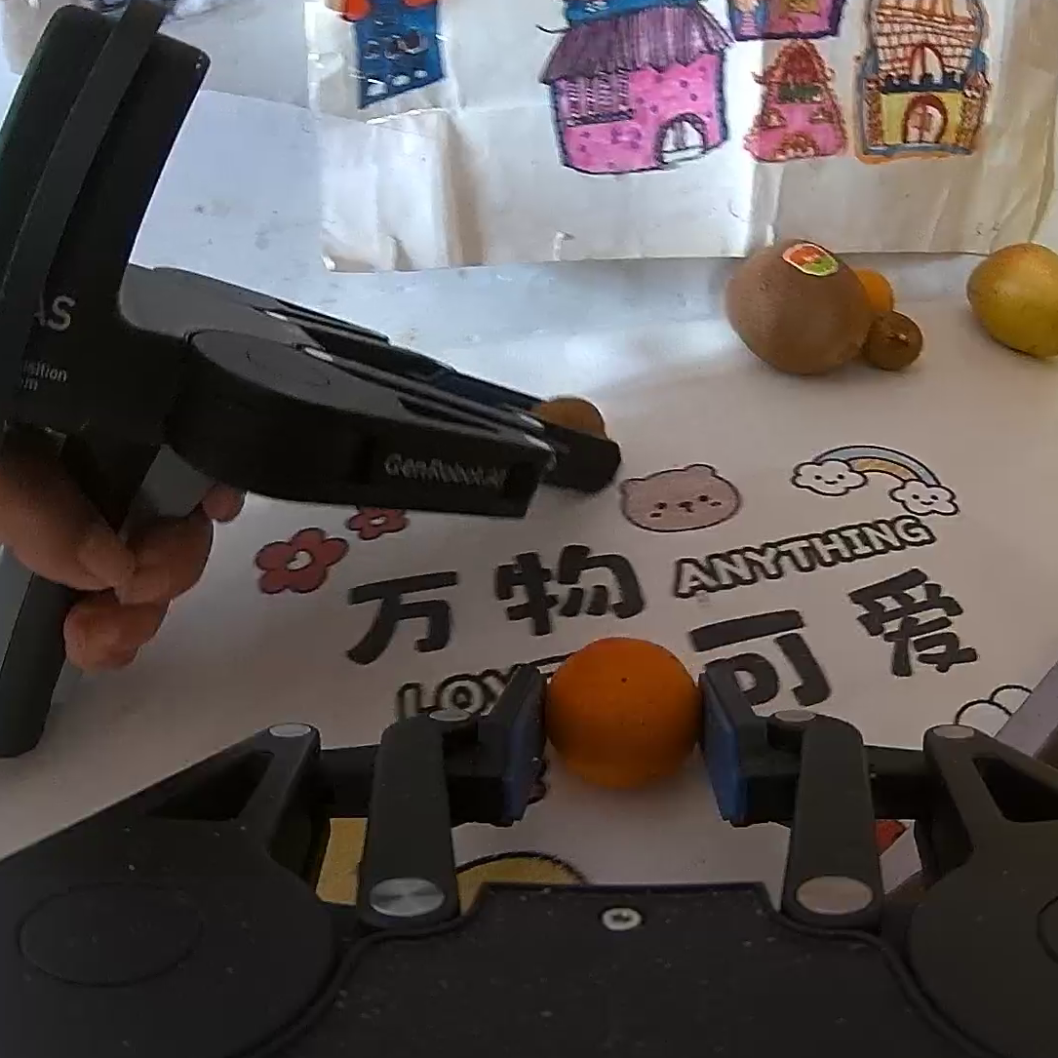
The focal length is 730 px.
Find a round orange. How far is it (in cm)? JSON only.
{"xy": [621, 717], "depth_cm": 12.8}
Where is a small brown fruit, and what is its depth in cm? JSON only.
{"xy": [892, 347], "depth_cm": 29.1}
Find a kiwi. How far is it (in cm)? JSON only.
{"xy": [800, 307], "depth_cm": 27.6}
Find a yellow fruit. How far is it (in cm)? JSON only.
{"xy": [1028, 294], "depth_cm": 29.4}
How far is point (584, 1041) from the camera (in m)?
0.040
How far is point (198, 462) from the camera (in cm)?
11.4
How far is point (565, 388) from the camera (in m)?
0.292
